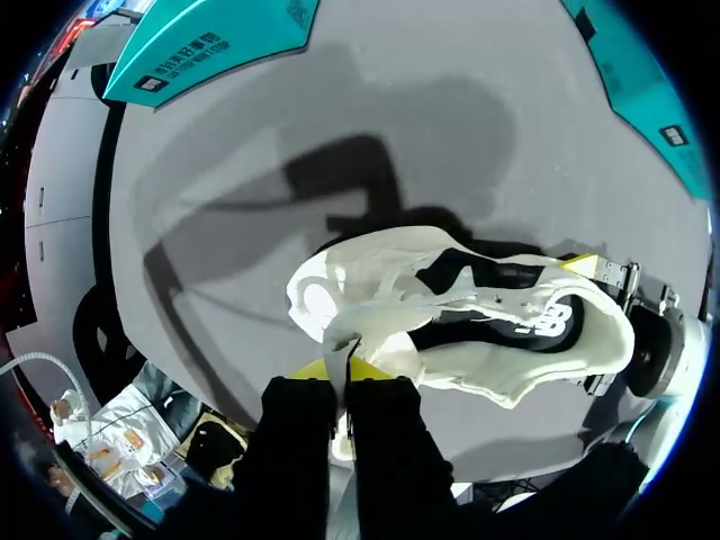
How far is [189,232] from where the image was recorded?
0.943 ft

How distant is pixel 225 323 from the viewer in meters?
0.299

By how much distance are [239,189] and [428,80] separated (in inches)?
9.46

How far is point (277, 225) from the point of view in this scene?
24.4cm

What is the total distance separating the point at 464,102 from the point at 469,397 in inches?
12.42

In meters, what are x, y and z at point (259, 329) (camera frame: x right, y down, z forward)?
(-0.118, 0.076, 0.282)

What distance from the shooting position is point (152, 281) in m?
0.348

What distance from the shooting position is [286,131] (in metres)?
0.219

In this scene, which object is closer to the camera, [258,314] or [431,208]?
[431,208]

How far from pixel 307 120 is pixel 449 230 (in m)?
0.179

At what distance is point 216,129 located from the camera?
0.243 m

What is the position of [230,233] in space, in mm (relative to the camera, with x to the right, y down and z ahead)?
(-150, -44, 265)

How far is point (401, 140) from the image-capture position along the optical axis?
0.193 meters

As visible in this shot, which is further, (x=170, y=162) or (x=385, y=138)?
(x=170, y=162)

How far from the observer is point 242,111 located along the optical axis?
22.7cm

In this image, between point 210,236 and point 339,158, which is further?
point 210,236

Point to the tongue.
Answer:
(336, 336)

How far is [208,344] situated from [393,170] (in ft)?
1.197
